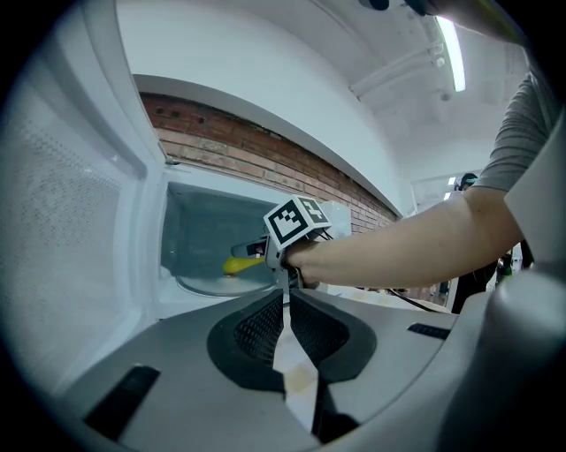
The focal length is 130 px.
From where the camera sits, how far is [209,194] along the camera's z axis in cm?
19.2

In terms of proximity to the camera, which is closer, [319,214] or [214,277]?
[319,214]

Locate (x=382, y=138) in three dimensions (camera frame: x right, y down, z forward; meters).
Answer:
(1.500, -1.328, 1.531)

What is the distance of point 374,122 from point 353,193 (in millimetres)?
1494

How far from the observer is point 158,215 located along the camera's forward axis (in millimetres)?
143

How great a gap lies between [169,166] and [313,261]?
0.851 ft

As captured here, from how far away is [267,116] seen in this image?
0.47 m

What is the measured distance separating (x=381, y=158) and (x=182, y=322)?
1.95 metres

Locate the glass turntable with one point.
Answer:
(217,285)

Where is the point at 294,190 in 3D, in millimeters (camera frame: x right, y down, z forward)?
(55, -180, 665)

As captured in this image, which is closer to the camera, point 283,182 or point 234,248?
point 234,248

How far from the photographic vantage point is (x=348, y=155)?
771mm

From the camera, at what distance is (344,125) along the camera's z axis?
2.645ft

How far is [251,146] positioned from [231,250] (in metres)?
0.49

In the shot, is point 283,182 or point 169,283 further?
point 283,182

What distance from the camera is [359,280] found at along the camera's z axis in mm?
163

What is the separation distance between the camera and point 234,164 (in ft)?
1.63

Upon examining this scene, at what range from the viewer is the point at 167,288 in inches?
7.01

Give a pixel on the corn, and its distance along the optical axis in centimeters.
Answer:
(236, 262), 29.3 centimeters
